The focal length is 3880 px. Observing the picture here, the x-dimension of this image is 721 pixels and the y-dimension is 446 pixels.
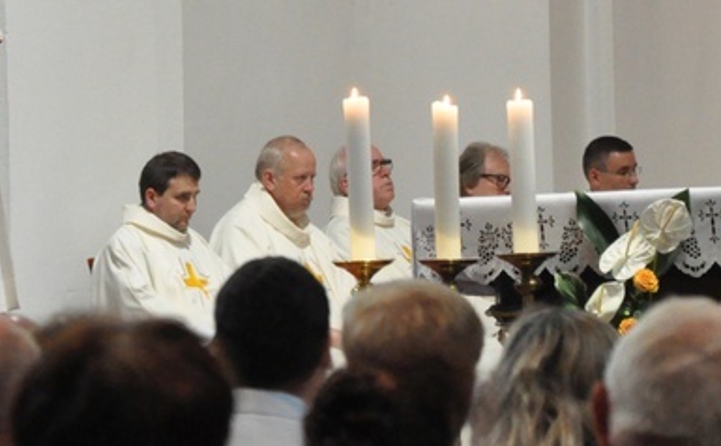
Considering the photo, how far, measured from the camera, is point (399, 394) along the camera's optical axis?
5061 millimetres

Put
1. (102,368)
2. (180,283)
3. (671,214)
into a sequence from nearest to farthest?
(102,368), (671,214), (180,283)

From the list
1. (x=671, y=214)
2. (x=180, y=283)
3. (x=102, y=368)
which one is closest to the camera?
(x=102, y=368)

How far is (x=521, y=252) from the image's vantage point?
345 inches

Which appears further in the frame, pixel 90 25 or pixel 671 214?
pixel 90 25

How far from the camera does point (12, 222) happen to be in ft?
59.5

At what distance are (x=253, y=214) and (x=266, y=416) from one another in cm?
1182

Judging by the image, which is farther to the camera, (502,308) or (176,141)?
(176,141)

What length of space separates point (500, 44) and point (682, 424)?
15.7 meters

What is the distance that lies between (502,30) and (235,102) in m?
1.63

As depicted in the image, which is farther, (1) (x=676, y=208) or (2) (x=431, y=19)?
(2) (x=431, y=19)

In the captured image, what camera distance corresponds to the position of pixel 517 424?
21.2ft

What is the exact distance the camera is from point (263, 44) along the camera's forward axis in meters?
21.2

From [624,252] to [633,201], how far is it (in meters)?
0.47

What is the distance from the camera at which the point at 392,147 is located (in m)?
20.8

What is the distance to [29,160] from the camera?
18534mm

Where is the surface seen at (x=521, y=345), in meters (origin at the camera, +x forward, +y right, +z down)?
(6.58, 0.27, 0.21)

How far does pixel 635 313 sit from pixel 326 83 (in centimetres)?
1071

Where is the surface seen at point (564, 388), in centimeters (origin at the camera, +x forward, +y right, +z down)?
(648, 34, 28)

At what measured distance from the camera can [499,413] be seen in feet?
21.5

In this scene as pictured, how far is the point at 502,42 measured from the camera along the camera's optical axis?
67.5 ft

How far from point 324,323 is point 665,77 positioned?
15.1 m

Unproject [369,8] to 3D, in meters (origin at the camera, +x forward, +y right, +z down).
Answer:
(21.10, 0.05, -1.17)
